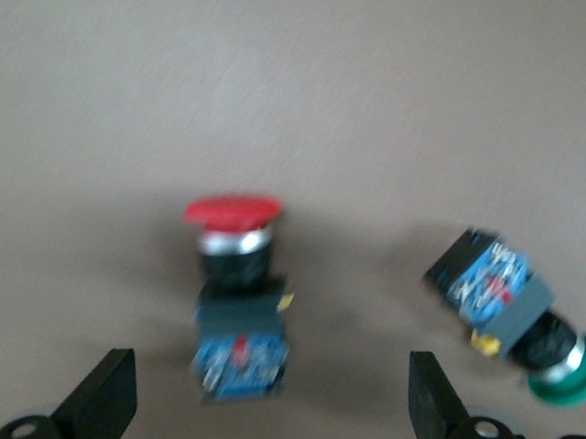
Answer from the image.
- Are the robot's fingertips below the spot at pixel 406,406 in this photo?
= no
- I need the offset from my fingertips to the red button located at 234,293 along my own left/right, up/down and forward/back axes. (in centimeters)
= 1.7 to the left, 1.7 up, 2.3 forward
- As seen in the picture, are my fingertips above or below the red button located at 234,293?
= below
